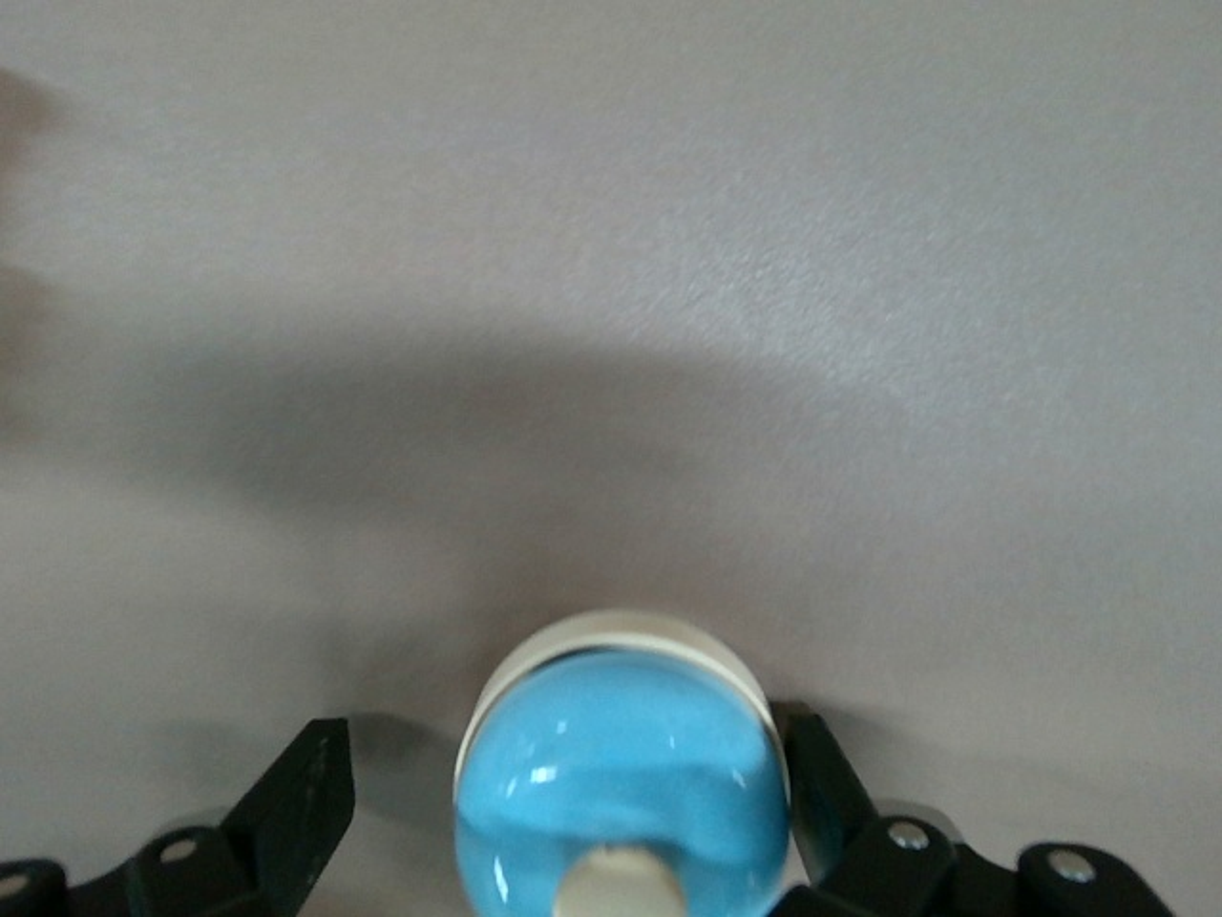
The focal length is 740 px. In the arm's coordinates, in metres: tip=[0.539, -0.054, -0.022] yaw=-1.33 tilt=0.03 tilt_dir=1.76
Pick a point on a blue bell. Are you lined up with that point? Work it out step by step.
Blue bell: at (619, 788)
Going straight down, the gripper lands at: (566, 730)
Error right in the image ~ 0.013 m
Error up in the image ~ 0.012 m (measured parallel to the ground, though from here the point appears below the landing spot)
Image right, in the arm's axes = (cos(yaw), sin(yaw)) = (cos(-1.33), sin(-1.33)) = (0.238, -0.971)
Image up, in the arm's axes = (-sin(yaw), cos(yaw)) = (0.971, 0.238)
Move = error right * image right + error up * image up = 0.013 * (0.238, -0.971) + 0.012 * (0.971, 0.238) = (0.015, -0.010) m
Goal = tip + move = (0.539, -0.054) + (0.015, -0.010) = (0.554, -0.064) m
Length of the move = sqrt(0.015**2 + (-0.010)**2) = 0.018 m
Lined up (within 0.02 m)? 0.018 < 0.02, so yes
